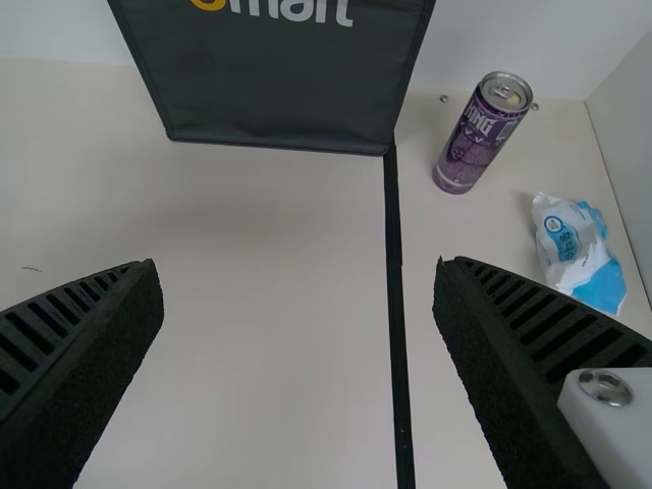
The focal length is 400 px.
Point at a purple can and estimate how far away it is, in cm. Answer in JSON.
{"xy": [480, 133], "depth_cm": 41.9}
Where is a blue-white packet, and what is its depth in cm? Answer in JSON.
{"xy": [579, 250], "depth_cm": 44.1}
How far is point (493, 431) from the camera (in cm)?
7.8
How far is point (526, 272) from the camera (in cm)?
48.7
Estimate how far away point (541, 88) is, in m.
0.600
